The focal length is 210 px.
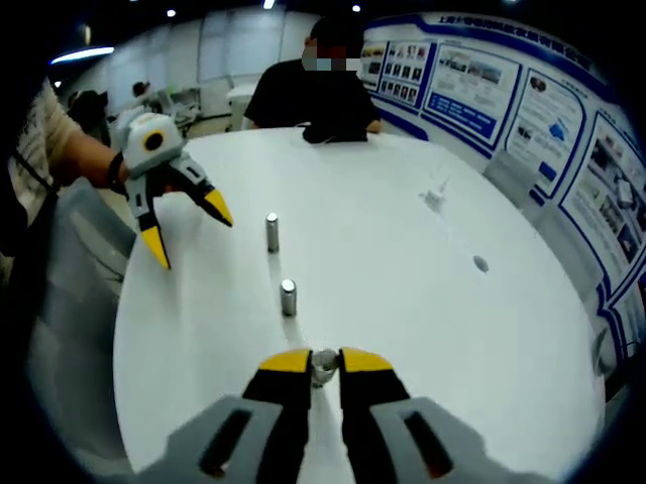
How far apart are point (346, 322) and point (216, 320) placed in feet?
0.473

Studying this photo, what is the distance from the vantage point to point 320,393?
0.167m

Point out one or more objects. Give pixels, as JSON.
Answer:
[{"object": "spring", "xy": [324, 370]}]

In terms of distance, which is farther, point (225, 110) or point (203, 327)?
point (225, 110)

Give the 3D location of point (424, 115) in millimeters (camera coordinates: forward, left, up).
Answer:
(2077, -1228, 1680)

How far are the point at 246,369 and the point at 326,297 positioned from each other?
12.1cm

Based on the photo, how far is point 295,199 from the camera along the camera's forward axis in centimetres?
36.6

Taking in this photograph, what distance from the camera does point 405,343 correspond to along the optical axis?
0.700 feet

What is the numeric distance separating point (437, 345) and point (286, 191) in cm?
34.9

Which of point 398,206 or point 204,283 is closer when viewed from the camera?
point 204,283

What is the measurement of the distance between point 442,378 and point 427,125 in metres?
2.771

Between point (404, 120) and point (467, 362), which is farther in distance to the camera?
point (404, 120)

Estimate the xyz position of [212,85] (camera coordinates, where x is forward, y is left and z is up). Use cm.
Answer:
(269.3, 216.9, 312.2)

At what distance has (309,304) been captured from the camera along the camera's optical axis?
23.4cm

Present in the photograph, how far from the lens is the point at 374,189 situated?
0.432 meters

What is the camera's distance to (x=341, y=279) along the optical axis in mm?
263

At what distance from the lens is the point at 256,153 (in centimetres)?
48.8

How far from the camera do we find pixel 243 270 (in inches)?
9.87
